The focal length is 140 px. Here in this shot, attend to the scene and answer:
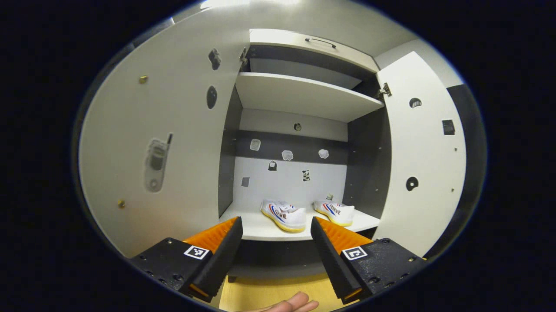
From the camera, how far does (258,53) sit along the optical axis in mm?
363

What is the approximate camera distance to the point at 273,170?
54.2cm

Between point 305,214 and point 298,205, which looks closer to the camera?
point 305,214

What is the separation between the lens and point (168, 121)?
0.309ft

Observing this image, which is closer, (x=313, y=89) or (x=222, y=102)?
(x=222, y=102)

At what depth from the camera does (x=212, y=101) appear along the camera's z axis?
0.19 m

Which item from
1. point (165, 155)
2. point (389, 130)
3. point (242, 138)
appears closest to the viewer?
point (165, 155)

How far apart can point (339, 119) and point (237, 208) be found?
0.60 m

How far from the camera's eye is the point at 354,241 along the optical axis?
0.08m

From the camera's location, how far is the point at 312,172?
566 mm

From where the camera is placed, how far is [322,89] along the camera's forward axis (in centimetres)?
35.5

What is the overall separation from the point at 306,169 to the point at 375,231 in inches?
15.32

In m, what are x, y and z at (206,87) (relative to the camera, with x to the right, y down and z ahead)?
(-0.101, -0.110, 0.153)

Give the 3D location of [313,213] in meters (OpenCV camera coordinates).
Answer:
(0.129, 0.236, 0.451)

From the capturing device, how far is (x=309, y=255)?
382mm

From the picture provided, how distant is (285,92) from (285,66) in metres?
0.18

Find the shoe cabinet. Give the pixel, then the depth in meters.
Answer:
(304,92), 0.394 meters

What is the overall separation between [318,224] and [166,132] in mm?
182
